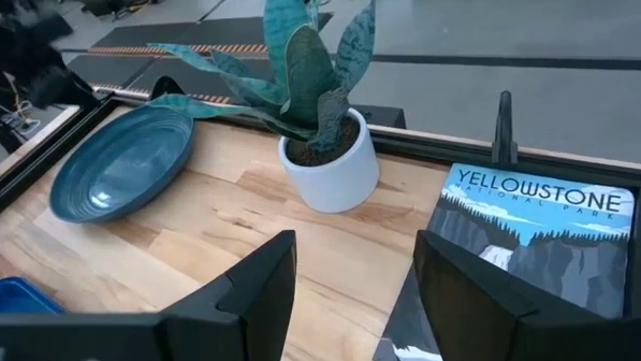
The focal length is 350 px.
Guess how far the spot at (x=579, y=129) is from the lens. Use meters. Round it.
Approximately 1.4m

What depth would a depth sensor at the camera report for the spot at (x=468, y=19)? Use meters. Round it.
Approximately 2.2m

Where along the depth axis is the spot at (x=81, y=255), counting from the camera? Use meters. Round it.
Approximately 0.5m

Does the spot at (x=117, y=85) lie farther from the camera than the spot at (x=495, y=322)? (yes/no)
Yes

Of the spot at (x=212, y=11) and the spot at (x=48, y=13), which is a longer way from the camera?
The spot at (x=212, y=11)

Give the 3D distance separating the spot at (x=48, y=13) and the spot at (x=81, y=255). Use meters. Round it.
Approximately 0.3m

